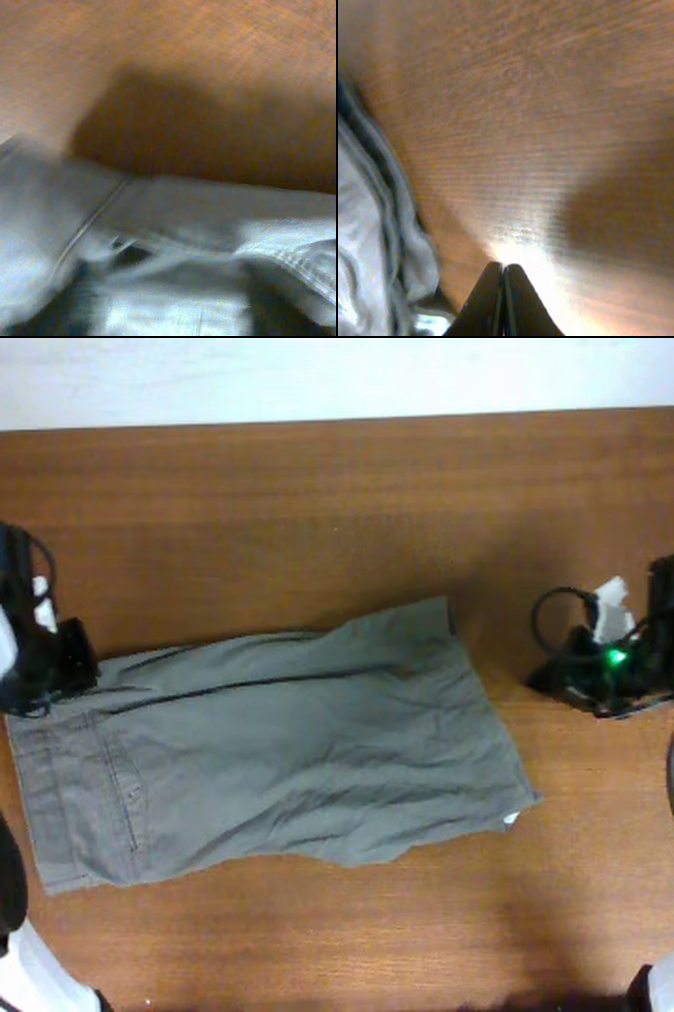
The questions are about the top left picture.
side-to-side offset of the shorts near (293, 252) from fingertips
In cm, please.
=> Right 5.8 centimetres.
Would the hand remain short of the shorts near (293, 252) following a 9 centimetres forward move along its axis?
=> No.
